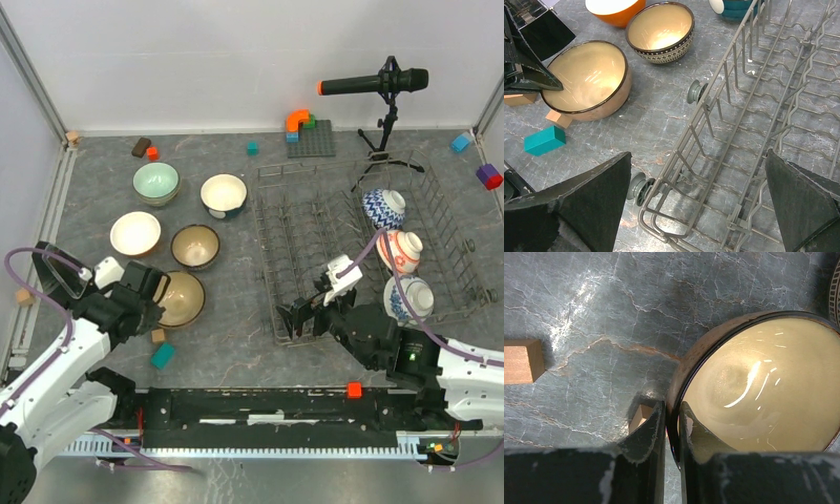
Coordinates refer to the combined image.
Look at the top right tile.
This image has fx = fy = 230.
Prompt: Estimate the teal block at pixel (544, 140)'s real width, not how big it looks in the image.
Response: About 3.3 cm.

Prompt: How far away from the viewer does the teal block at pixel (544, 140) sit?
Response: About 34.5 cm.

